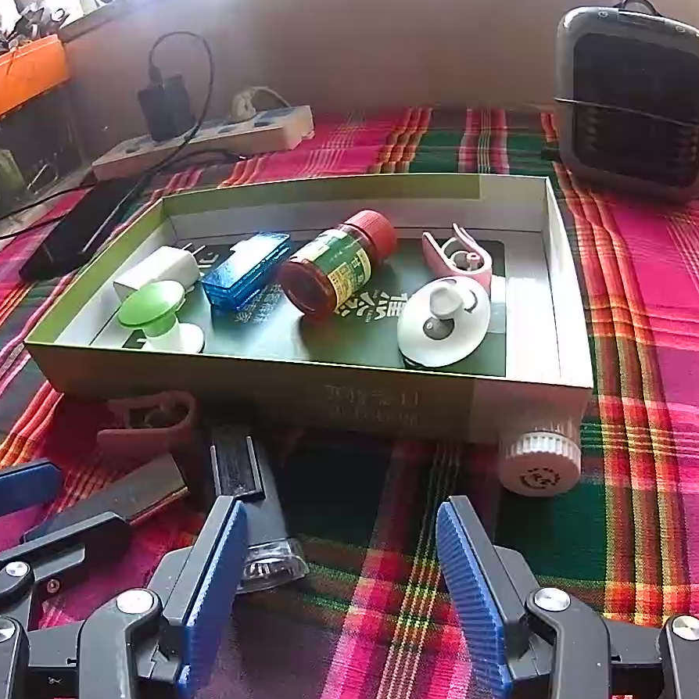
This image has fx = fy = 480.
<question>Which sits in front relative to the camera, the white ribbed cap or the red-capped bottle? Tell me briefly.</question>
<answer>The nearer one is the white ribbed cap.</answer>
<question>i wonder if the red-capped bottle is wider than 7.4 cm</question>
<answer>no</answer>
